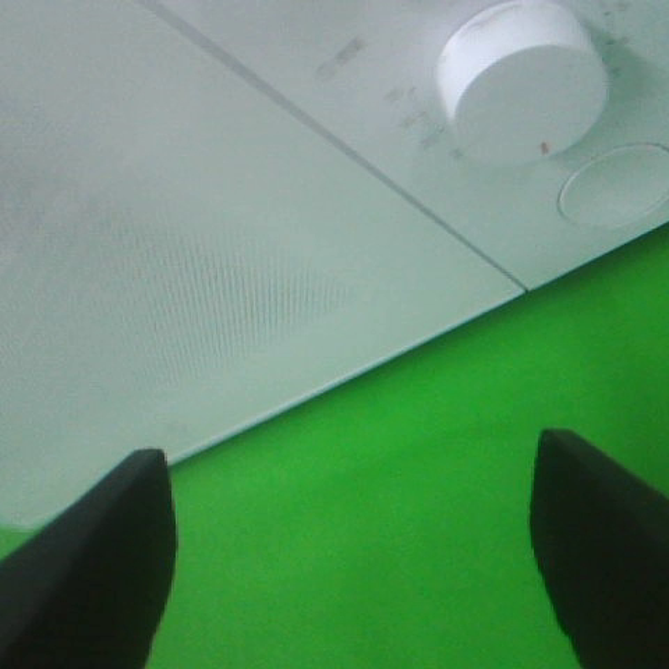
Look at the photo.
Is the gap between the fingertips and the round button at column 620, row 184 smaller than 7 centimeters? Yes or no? no
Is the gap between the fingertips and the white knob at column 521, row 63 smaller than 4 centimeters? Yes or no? no
